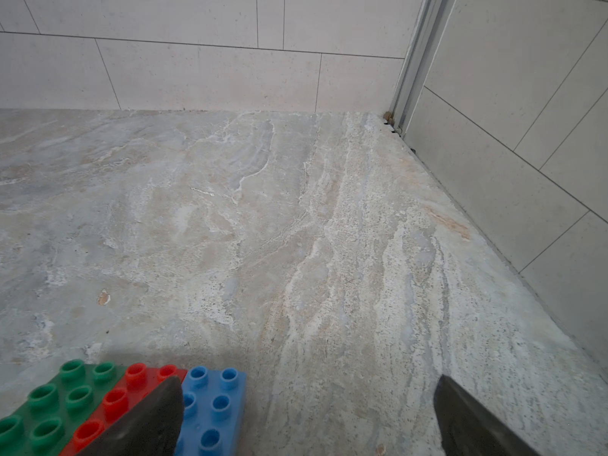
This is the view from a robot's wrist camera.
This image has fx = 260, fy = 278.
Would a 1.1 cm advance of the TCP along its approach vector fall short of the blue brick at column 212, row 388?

Yep

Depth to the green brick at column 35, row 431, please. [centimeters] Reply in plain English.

Maybe 10 cm.

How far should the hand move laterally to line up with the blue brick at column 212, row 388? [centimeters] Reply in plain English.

Roughly 5 cm left.

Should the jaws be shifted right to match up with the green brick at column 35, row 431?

Nope

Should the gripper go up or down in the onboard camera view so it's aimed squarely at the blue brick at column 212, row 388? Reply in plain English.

Down.

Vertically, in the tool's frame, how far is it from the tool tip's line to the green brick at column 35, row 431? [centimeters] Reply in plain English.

The green brick at column 35, row 431 is 2 cm down.

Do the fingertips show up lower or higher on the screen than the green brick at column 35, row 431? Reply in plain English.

The fingertips are higher in the picture.

